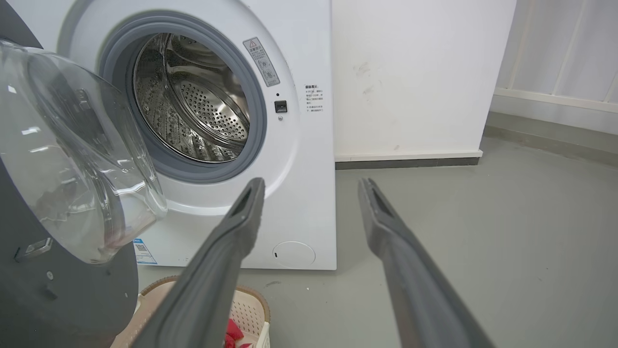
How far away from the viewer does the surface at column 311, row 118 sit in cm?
44.0
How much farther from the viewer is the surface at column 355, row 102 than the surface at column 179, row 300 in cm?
95.3
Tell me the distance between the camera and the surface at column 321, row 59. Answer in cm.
38.9
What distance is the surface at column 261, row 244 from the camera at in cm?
62.3
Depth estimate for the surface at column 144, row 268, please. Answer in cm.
74.9
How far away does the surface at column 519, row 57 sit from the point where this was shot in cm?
123.5
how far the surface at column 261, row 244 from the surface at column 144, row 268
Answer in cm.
43.7
